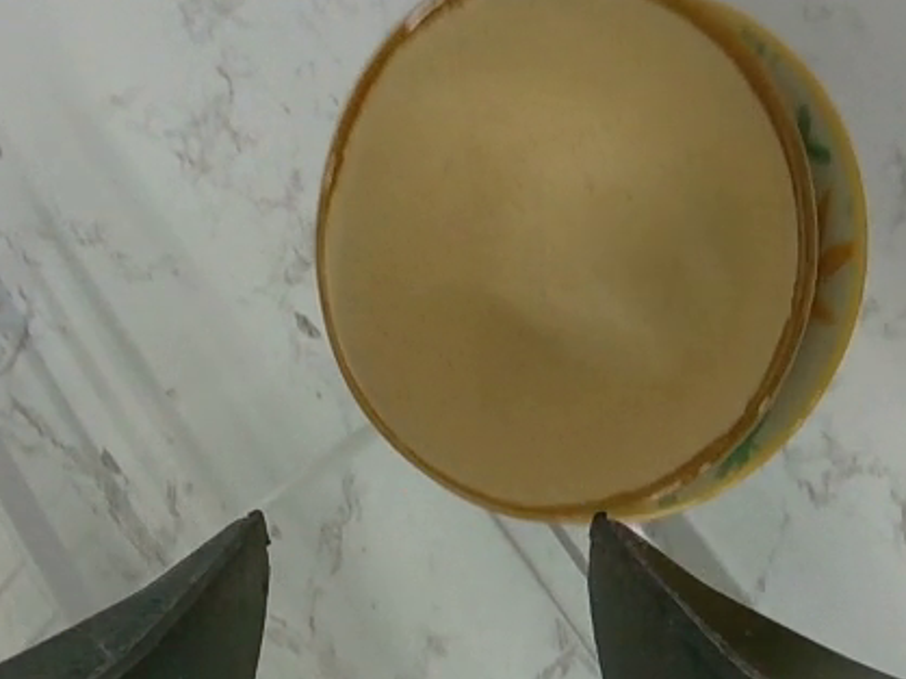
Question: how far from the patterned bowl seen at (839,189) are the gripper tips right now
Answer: 4 in.

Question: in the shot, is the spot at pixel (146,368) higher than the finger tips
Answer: Yes.

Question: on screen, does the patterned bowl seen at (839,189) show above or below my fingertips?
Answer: Above.

